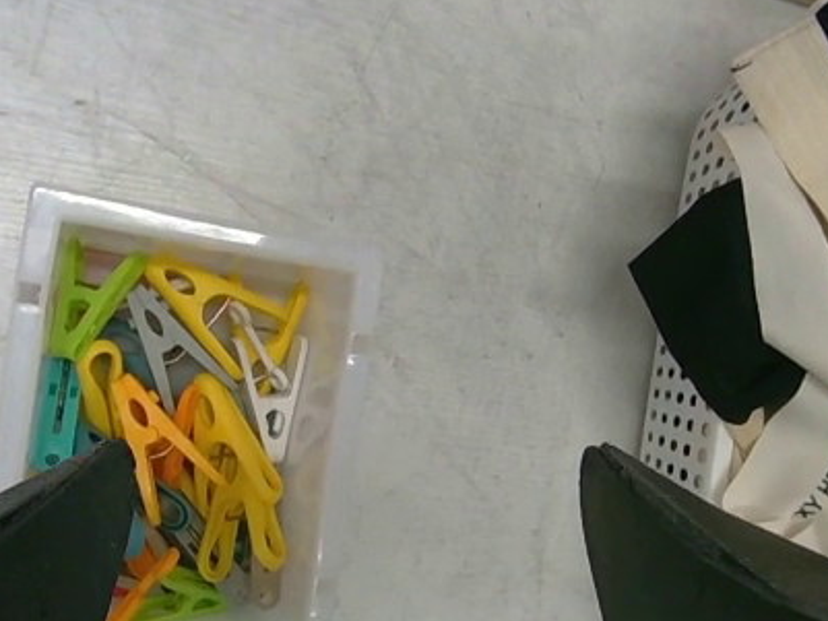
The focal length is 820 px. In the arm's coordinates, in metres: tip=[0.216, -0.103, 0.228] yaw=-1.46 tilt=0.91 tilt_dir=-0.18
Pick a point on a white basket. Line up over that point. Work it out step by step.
White basket: pixel (684, 438)
Where the gripper would land: (221, 398)
Gap right in the picture ≈ 0.207 m
Gap up in the picture ≈ -0.019 m
Picture right, in the arm's axes = (cos(yaw), sin(yaw)) = (cos(-1.46), sin(-1.46)) = (0.111, -0.994)
Picture up, in the arm's axes = (-sin(yaw), cos(yaw)) = (0.994, 0.111)
Move = gap right · picture right + gap up · picture up = 0.207 · (0.111, -0.994) + (-0.019) · (0.994, 0.111) = (0.004, -0.208) m
New position = tip + move = (0.216, -0.103) + (0.004, -0.208) = (0.220, -0.311) m
Length of the move = √(0.004² + (-0.208)²) = 0.208 m
Lined up before the move (within 0.02 m)? 0.208 ≥ 0.02, so no
